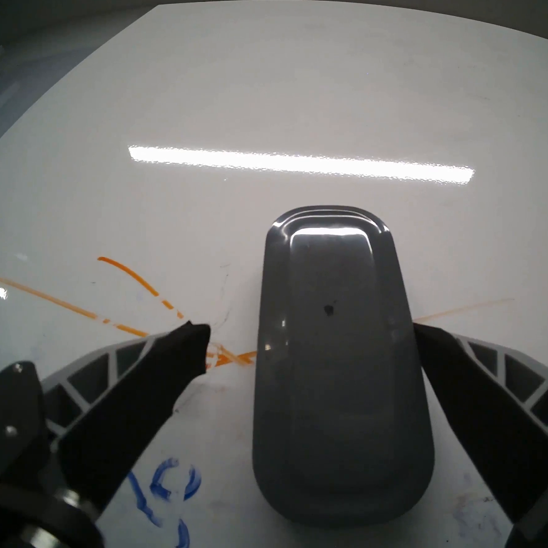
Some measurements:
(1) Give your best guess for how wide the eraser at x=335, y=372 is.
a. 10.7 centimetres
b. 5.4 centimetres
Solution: b.
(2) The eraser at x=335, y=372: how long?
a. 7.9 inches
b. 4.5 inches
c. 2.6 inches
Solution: b.
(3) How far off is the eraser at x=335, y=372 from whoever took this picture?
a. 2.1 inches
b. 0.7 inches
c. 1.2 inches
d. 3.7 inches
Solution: d.
